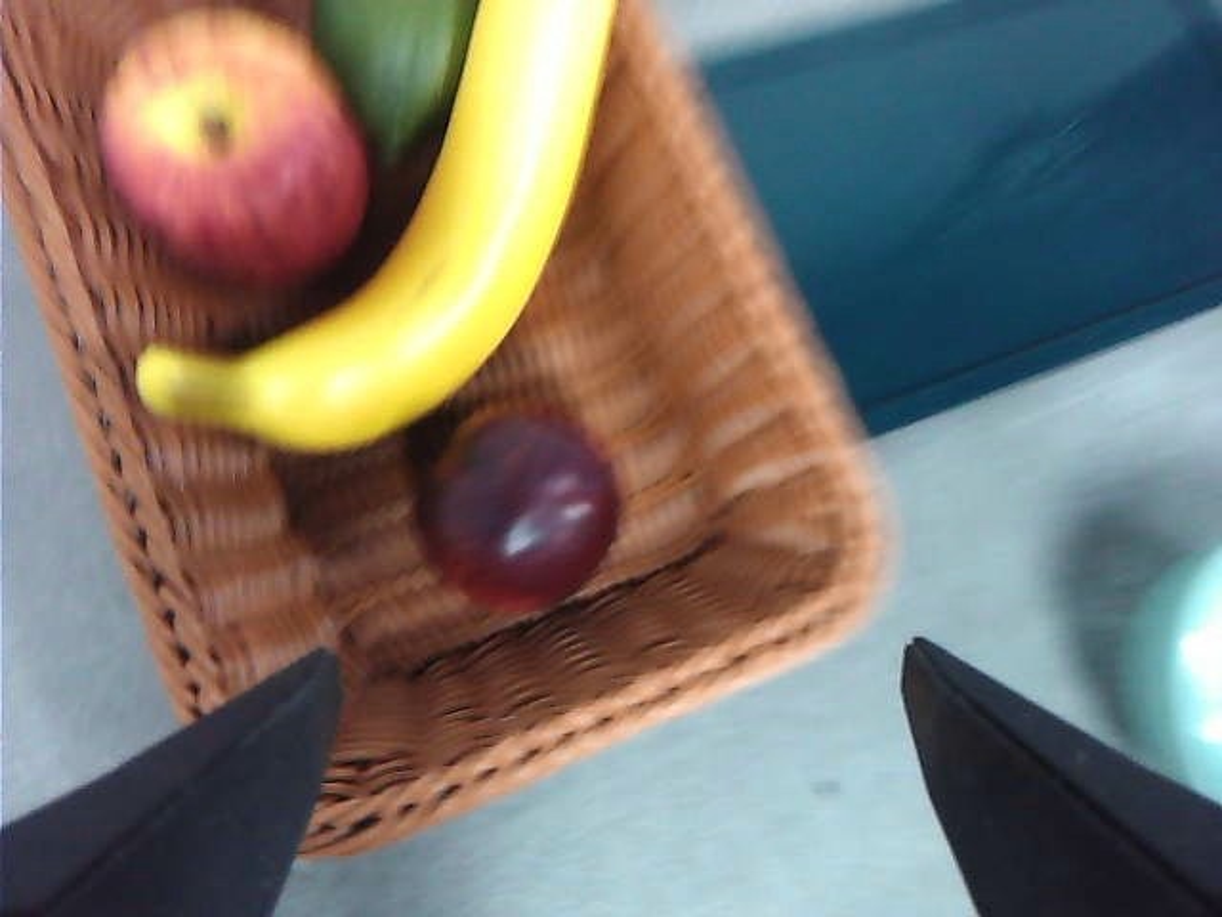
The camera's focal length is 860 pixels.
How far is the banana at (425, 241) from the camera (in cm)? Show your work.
Actual size: about 16.1 cm
Endpoints: (242, 432), (609, 51)
Apparent size = sqrt((609 - 242)^2 + (432 - 51)^2) = 529 px
Depth = focal length * actual size / apparent size = 860 * 16.1 / 529 = 26.2 cm
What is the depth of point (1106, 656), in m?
0.317
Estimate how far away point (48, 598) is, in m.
0.272
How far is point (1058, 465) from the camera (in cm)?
32.8
